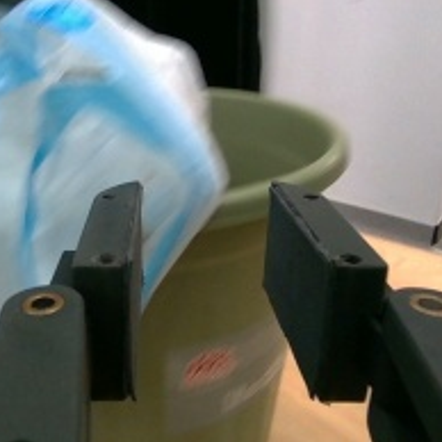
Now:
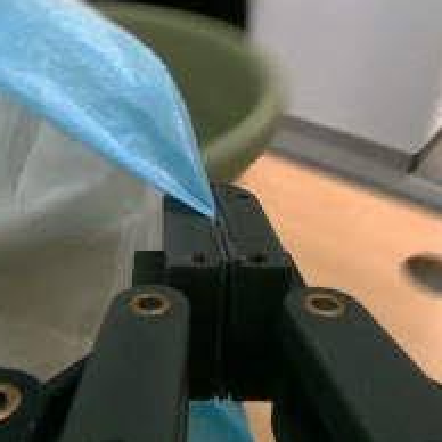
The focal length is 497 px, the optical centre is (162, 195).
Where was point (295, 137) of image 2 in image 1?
hidden
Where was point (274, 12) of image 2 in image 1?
[286, 100]
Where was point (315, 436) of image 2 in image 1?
on the gripper
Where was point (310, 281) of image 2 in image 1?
hidden
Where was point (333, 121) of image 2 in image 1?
[351, 198]
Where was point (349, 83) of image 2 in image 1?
[363, 161]
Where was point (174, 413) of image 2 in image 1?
on the gripper
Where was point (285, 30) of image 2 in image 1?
hidden
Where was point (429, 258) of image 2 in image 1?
out of view
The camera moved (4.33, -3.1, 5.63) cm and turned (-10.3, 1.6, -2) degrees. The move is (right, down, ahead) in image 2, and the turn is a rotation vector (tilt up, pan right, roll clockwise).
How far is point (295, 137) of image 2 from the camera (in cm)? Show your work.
In image 1: hidden, so can't triangulate
Estimated depth ≈ 195.5 cm
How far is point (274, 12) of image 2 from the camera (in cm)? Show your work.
In image 1: (286, 100)
Lens distortion: small
Without the rotation = (286, 100) rotated by (10.3, -1.6, 2) degrees = (282, 9)
Disparity in x = 282 − 274 = 8 px, too small to triangulate
Estimated depth ≈ 179.9 cm
